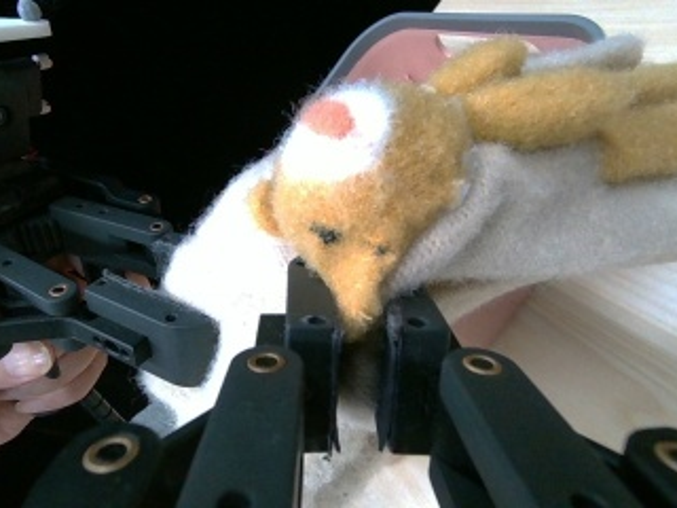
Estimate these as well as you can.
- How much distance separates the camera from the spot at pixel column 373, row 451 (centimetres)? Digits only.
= 10.6
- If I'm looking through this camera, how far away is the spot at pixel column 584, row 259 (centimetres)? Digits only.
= 10.1
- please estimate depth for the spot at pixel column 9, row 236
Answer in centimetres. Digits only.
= 15.1
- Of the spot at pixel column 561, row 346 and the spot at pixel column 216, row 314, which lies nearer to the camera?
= spot at pixel column 216, row 314
